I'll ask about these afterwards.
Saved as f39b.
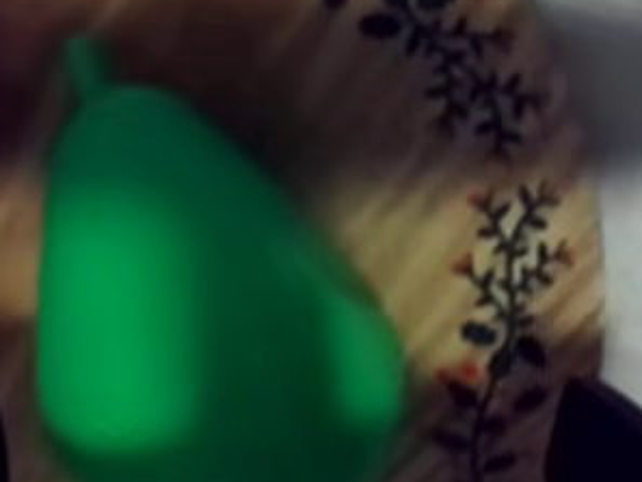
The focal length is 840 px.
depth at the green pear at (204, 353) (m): 0.121
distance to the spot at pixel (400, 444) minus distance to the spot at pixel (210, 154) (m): 0.050
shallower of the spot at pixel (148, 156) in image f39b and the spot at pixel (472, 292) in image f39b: spot at pixel (148, 156) in image f39b
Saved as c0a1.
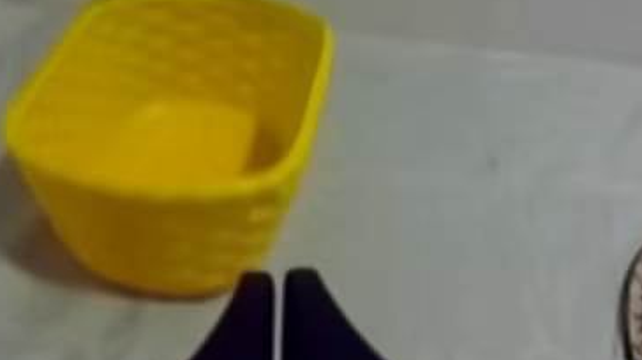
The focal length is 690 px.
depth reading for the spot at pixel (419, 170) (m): 0.567
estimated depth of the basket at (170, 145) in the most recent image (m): 0.553
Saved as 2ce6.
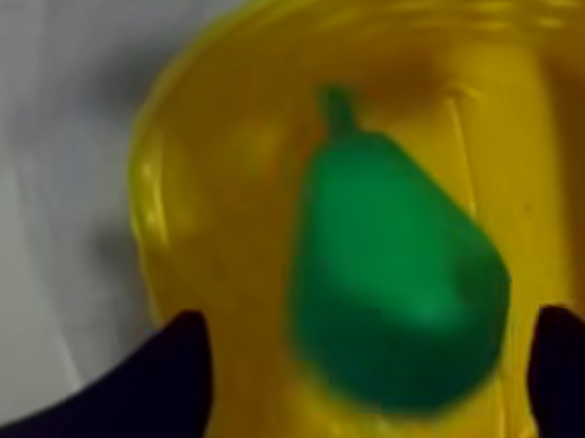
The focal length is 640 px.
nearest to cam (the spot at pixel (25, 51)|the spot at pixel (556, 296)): spot at pixel (556, 296)
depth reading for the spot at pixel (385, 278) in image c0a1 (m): 0.483
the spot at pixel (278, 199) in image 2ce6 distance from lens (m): 0.270
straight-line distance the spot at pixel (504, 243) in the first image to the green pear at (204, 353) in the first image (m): 0.074
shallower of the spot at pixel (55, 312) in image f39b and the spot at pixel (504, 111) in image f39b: spot at pixel (55, 312) in image f39b
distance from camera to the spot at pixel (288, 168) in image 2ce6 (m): 0.272
